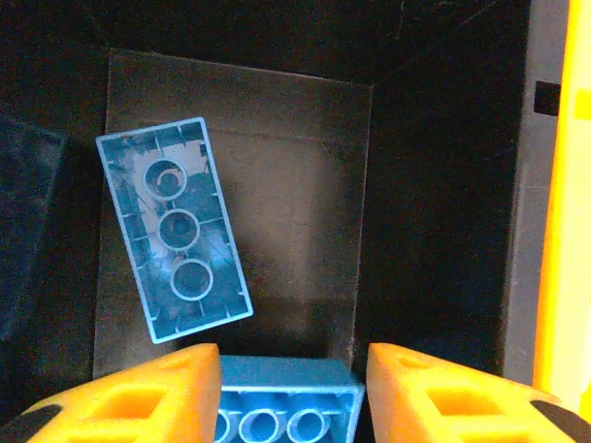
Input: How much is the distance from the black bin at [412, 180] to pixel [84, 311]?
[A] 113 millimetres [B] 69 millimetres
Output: A
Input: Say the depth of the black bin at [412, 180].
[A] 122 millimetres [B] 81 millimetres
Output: A
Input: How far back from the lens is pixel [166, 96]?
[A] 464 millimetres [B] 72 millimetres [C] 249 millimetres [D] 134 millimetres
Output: D
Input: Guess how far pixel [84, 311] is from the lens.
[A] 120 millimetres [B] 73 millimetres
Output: A
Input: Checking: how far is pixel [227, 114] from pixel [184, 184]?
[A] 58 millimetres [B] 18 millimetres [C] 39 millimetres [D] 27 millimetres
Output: C
